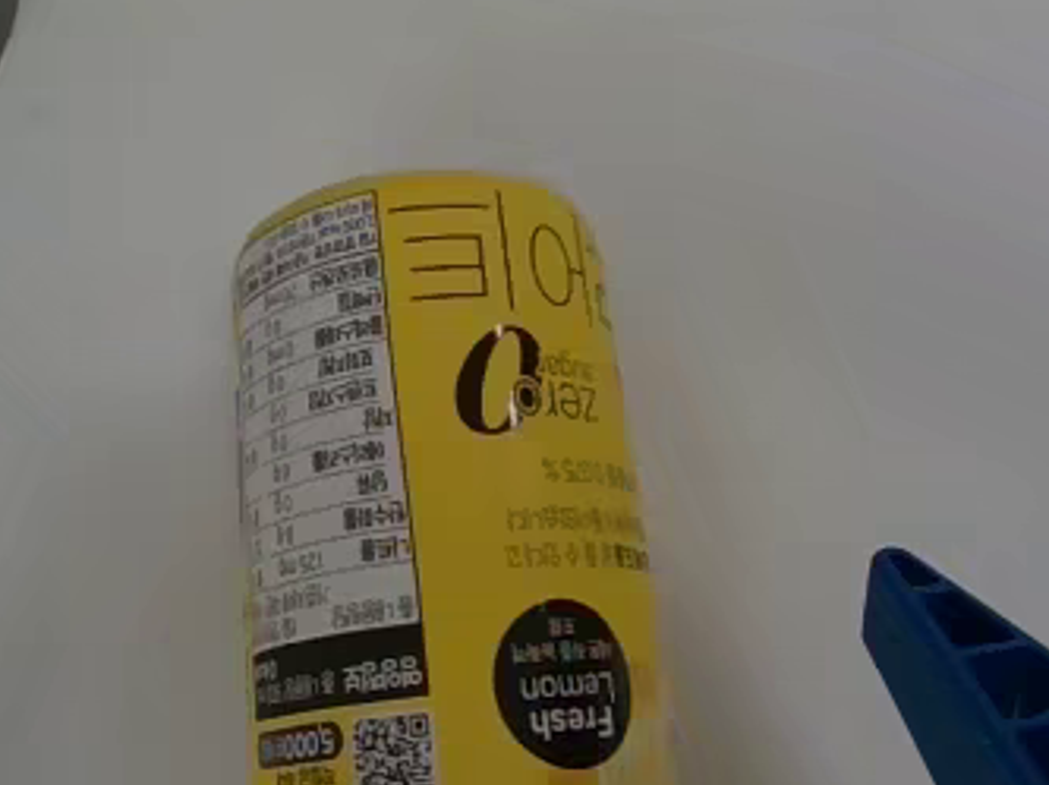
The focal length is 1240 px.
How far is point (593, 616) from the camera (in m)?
0.171
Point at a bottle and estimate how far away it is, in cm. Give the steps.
Pixel: (470, 682)
Endpoints: (250, 725), (665, 706)
Size in the image = √((665 − 250)² + (725 − 706)²) = 415 px
Real size ≈ 5.9 cm
Distance from the camera = focal length × real size / size in the image = 1240 × 5.9 / 415 = 17.6 cm
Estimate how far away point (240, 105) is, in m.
0.275
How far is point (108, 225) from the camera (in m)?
0.269
